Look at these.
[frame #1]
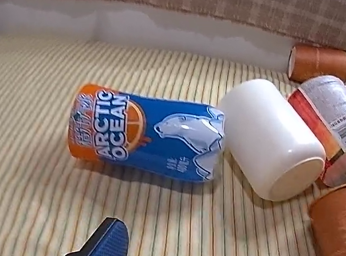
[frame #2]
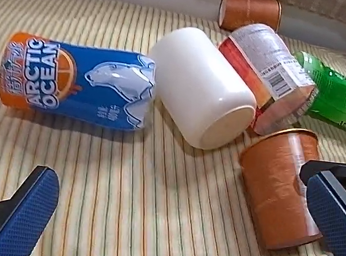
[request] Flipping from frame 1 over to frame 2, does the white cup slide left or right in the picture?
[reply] left
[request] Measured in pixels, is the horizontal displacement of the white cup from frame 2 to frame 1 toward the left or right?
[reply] right
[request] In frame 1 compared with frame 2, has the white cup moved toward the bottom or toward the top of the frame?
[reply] toward the bottom
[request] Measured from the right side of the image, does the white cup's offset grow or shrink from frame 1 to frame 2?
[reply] grow
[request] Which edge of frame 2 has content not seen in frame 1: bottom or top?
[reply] bottom
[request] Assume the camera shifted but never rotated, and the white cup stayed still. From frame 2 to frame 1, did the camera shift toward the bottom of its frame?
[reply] no
